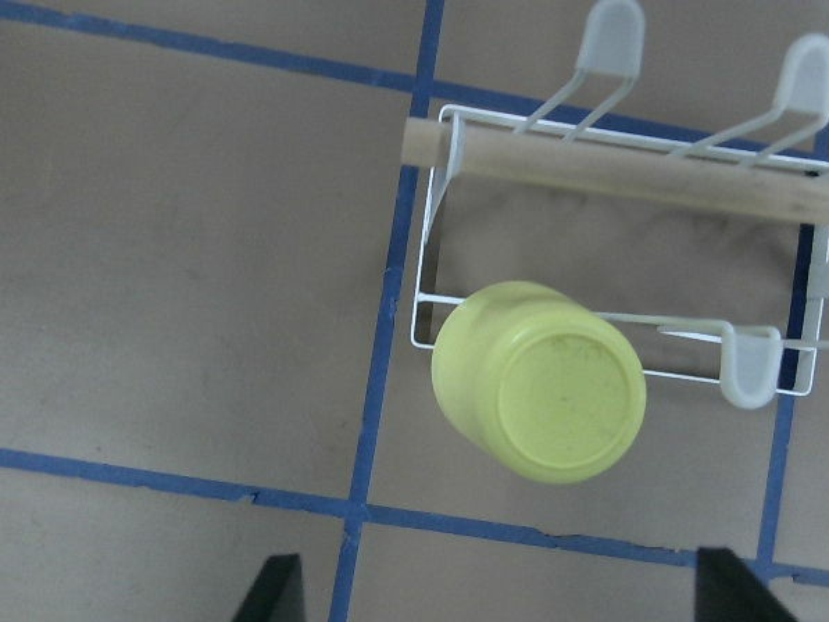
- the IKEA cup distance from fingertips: 6.4 cm
